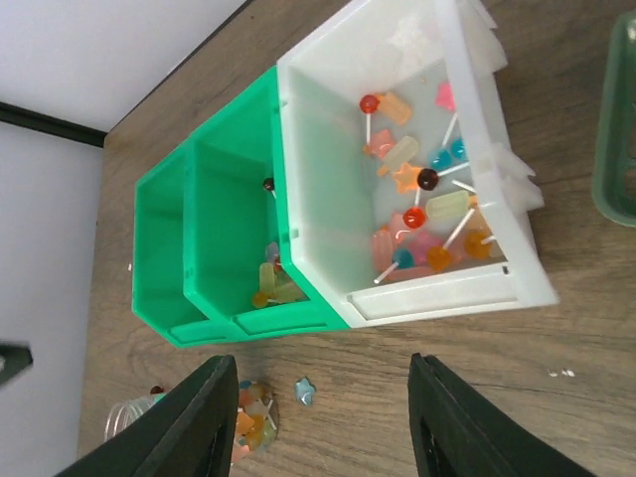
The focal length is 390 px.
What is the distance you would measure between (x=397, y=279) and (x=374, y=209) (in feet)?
0.189

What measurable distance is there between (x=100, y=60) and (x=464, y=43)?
611 millimetres

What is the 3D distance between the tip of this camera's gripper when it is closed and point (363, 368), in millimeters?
198

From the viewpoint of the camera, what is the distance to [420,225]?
253mm

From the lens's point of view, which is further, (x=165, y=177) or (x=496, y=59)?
(x=165, y=177)

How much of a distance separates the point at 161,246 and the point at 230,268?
0.430ft

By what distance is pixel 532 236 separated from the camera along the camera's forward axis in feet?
0.684

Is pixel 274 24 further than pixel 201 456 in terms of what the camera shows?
Yes

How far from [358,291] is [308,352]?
0.363 ft

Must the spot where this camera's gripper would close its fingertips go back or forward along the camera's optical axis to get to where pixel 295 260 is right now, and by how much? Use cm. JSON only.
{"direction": "forward", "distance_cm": 13.1}

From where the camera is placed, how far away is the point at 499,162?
156 millimetres

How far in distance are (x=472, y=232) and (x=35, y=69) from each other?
28.33 inches

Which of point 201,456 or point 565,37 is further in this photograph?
point 565,37

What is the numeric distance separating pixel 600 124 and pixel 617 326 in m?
0.095

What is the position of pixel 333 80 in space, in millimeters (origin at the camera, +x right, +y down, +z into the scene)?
(12, -111, 272)

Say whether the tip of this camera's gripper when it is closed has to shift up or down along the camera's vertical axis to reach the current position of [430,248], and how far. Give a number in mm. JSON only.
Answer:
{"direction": "up", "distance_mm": 28}

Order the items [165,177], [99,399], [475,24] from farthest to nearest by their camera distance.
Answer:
[99,399]
[165,177]
[475,24]

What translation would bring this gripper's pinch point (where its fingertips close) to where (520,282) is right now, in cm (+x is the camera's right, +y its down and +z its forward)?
(9.0, -1.4, 7.8)

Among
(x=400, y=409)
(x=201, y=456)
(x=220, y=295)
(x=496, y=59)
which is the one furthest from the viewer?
(x=220, y=295)

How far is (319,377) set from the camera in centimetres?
30.9

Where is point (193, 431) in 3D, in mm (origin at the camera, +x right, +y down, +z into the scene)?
(-21, 34, 67)

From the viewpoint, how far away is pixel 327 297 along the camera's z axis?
23.8cm

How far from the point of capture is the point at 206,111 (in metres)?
0.498

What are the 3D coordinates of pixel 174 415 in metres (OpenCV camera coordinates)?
(-0.023, 0.029, 0.063)

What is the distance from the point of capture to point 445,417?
0.231ft

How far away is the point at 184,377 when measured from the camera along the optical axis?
0.455 meters

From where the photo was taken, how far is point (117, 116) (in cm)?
76.7
